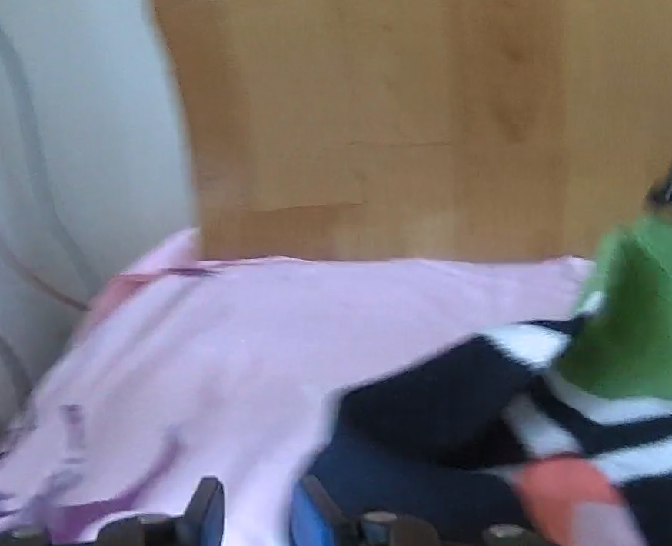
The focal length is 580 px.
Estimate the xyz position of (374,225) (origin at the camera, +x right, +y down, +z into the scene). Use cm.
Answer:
(3.3, -4.1, 49.1)

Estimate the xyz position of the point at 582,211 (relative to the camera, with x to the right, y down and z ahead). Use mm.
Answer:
(216, -59, 469)

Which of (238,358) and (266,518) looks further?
(238,358)

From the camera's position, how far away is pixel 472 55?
0.423 m

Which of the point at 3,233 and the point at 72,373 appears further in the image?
the point at 3,233

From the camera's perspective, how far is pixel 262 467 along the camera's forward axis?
291mm

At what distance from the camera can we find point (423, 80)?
1.429ft

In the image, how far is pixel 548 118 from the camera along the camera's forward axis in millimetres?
440

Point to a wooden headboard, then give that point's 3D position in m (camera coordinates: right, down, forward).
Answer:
(445, 44), at (0.088, -0.180, 0.421)

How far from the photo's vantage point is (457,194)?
47.3cm

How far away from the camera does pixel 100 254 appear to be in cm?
60.1

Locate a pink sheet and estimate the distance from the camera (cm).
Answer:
(222, 352), 39.1 cm

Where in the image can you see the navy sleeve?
[437, 414]

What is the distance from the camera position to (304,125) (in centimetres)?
45.9

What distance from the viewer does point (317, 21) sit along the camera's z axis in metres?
0.419

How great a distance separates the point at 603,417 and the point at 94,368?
340 millimetres

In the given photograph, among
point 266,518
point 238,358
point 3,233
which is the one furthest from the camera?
point 3,233

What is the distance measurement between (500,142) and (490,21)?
10.1 centimetres

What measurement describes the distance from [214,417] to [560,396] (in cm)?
20.2

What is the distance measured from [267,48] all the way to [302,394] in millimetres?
270
